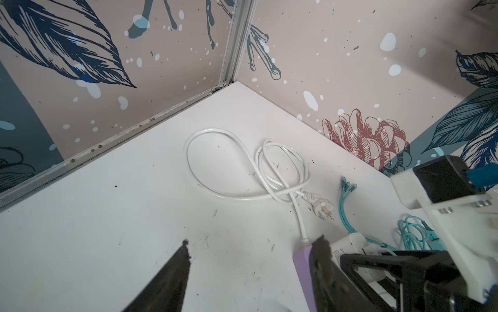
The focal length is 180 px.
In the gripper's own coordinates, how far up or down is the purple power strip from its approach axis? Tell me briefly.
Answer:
Around 144 mm down, I think.
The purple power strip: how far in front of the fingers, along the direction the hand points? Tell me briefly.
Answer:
96 mm forward.
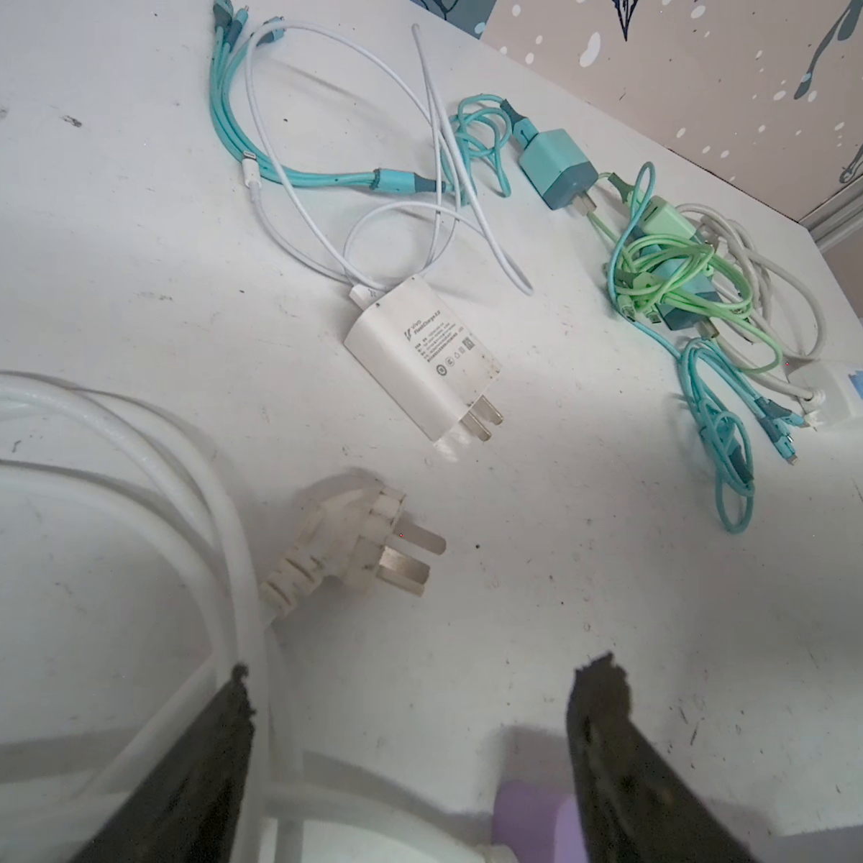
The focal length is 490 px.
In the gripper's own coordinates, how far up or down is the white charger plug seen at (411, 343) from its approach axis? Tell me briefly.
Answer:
Around 23 mm up, I think.
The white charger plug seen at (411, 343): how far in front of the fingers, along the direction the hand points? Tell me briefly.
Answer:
136 mm forward.
